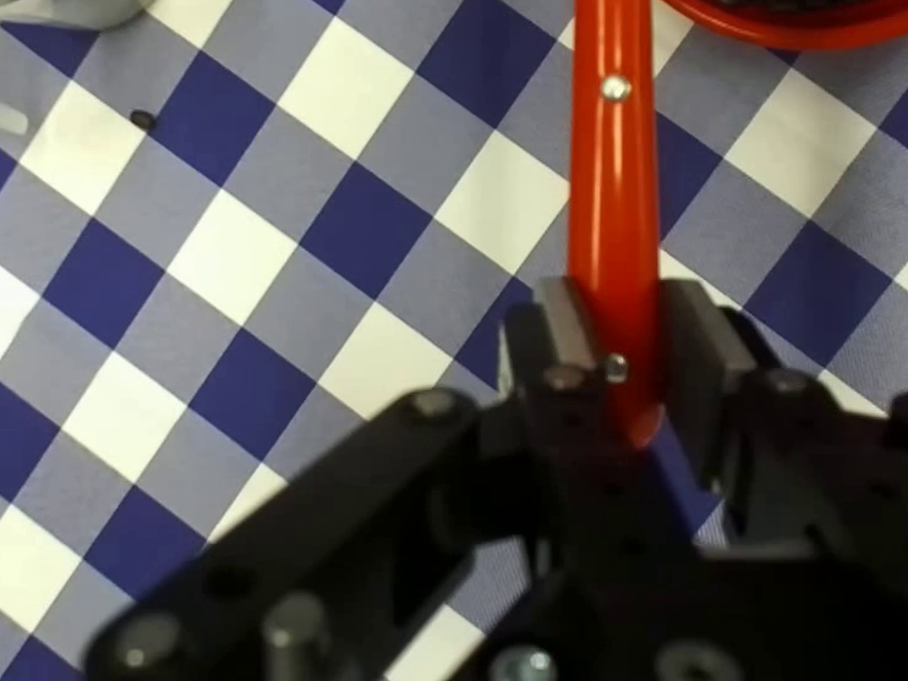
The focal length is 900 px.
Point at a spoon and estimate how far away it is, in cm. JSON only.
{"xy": [614, 180], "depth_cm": 16.6}
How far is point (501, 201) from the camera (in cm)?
36.7
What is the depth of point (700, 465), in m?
0.14
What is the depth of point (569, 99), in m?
0.36
